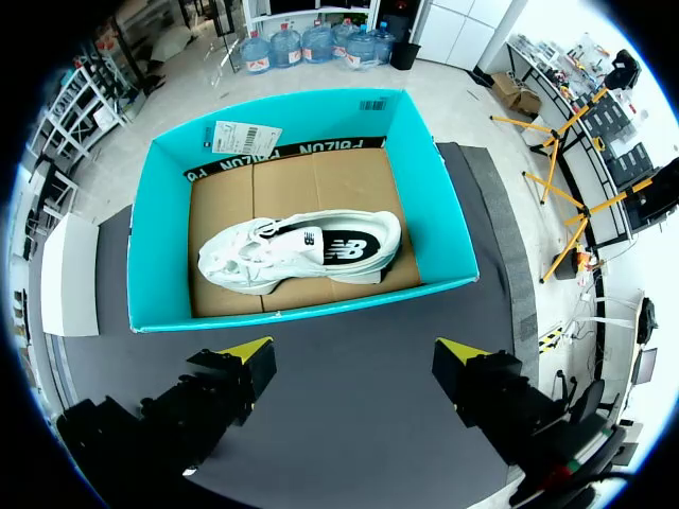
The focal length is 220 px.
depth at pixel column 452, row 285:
19.9 cm
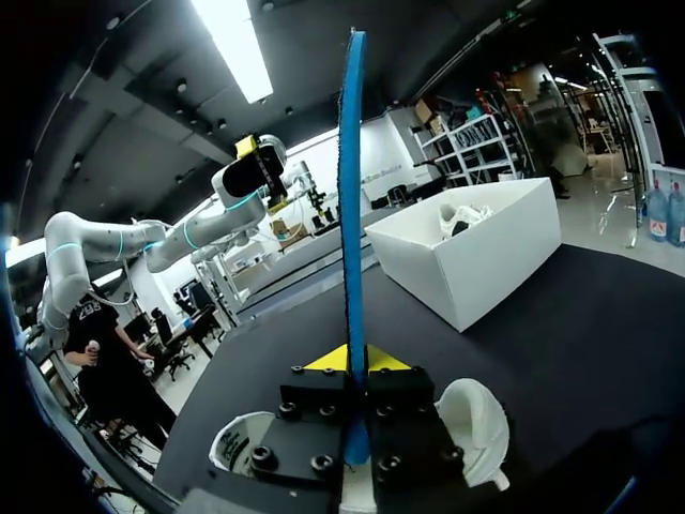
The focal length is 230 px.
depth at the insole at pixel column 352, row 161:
7.5 cm
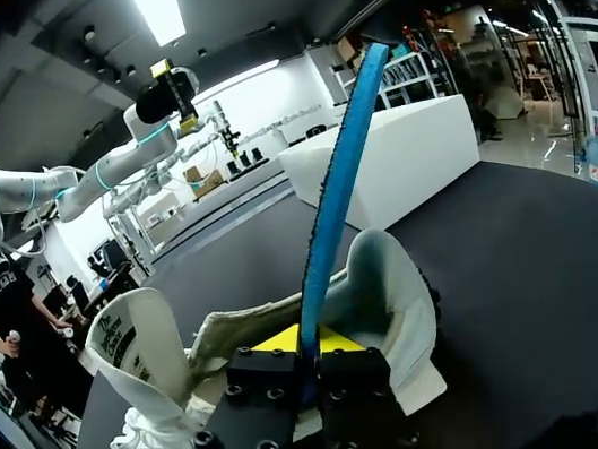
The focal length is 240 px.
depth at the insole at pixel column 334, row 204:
7.8 cm
